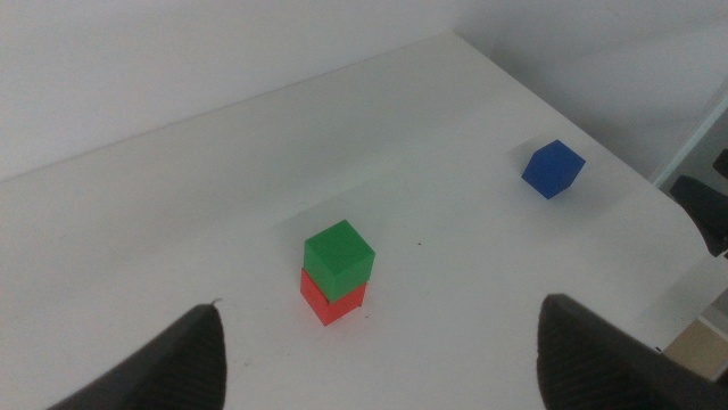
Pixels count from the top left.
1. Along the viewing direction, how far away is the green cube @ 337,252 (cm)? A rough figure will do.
That's 49 cm.
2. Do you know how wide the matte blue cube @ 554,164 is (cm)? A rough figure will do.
Approximately 7 cm.
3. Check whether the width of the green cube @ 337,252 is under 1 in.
no
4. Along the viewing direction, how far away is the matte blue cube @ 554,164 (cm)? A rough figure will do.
Maybe 68 cm.
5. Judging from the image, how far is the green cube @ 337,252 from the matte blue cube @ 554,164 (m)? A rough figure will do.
About 0.35 m.
